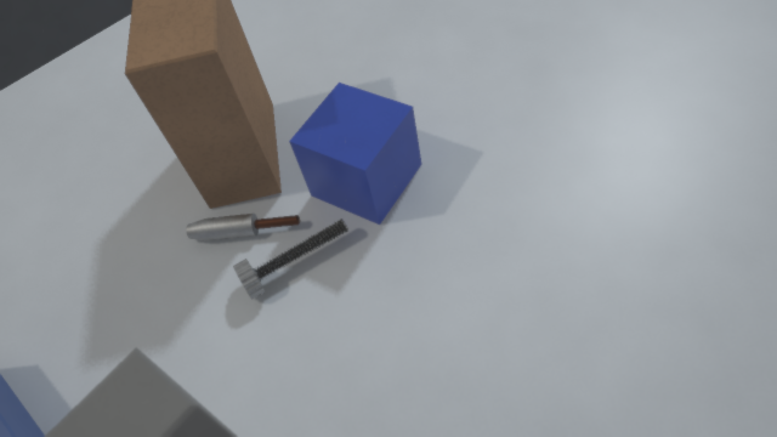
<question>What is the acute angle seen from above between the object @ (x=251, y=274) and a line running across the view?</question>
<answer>31°</answer>
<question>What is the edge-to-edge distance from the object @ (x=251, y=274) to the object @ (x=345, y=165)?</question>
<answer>8 millimeters</answer>
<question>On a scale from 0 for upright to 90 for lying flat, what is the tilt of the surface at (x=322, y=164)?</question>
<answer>0°</answer>
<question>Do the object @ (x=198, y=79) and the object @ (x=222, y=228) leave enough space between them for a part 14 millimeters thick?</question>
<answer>no</answer>
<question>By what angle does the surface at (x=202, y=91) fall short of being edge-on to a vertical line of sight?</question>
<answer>0°</answer>
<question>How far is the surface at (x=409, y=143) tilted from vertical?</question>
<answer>0°</answer>
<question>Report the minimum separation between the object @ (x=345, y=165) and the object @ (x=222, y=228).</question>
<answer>13 millimeters</answer>
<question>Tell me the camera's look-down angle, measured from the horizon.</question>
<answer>54°</answer>
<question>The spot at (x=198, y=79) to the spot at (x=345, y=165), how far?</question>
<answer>57 millimeters</answer>
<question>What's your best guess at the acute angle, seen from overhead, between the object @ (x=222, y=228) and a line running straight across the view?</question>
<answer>2°</answer>
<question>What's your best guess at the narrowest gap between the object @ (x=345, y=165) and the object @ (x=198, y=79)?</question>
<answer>13 millimeters</answer>
